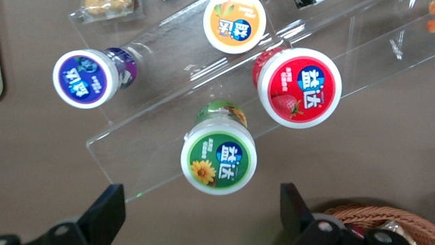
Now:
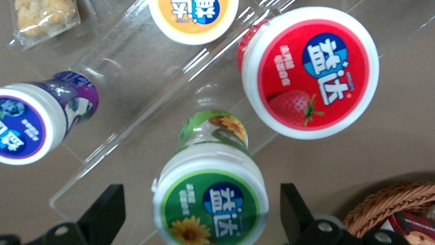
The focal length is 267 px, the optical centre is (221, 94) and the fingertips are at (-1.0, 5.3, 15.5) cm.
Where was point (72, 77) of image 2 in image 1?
[122, 53]
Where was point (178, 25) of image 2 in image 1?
[220, 37]
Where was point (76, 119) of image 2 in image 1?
[120, 86]
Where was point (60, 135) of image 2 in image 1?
[112, 94]
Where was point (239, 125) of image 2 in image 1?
[243, 116]
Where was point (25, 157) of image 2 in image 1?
[86, 103]
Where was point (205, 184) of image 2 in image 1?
[221, 141]
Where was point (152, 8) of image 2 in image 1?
[205, 21]
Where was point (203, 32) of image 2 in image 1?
[235, 45]
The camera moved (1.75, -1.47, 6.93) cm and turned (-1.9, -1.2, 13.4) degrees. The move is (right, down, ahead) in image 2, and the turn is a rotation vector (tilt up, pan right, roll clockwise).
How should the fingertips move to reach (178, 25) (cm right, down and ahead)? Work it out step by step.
Same point in image 1: (220, 37)
Lens distortion: small
Without the rotation = (220, 37) rotated by (1.9, 1.2, -13.4) degrees = (211, 29)
Parallax in x = 211 - 178 = 33 px
Pixels from centre = 211 - 221 = -10 px
Depth = (focal length * move right - pixels from centre * move ahead) / parallax = (267 * 1.75 - (-10) * 6.93) / 33 = (467.25 - (-69.3)) / 33 = 536.55 / 33 = 16.3 cm
Right of the camera = (x - centre x) * depth / focal length = (178 - 221) * 16.3 / 267 = -2.6 cm
Down from the camera = (y - centre y) * depth / focal length = (25 - 94) * 16.3 / 267 = -4.2 cm
From the fingertips = (right, down, depth) - fingertips = (-2.6, -4.2, 16.3) - (-1.0, 5.3, 15.5) = (-1.6, -9.5, 0.8) cm
Between the fingers? no
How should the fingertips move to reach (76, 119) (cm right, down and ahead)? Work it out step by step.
Same point in image 1: (120, 86)
Lens distortion: small
Without the rotation = (120, 86) rotated by (1.9, 1.2, -13.4) degrees = (126, 100)
Parallax in x = 126 - 76 = 50 px
Pixels from centre = 126 - 221 = -95 px
Depth = (focal length * move right - pixels from centre * move ahead) / parallax = (267 * 1.75 - (-95) * 6.93) / 50 = (467.25 - (-658.35)) / 50 = 1125.6 / 50 = 22.5 cm
Right of the camera = (x - centre x) * depth / focal length = (76 - 221) * 22.5 / 267 = -12.2 cm
Down from the camera = (y - centre y) * depth / focal length = (119 - 94) * 22.5 / 267 = 2.1 cm
From the fingertips = (right, down, depth) - fingertips = (-12.2, 2.1, 22.5) - (-1.0, 5.3, 15.5) = (-11.2, -3.2, 7.0) cm
Between the fingers? no
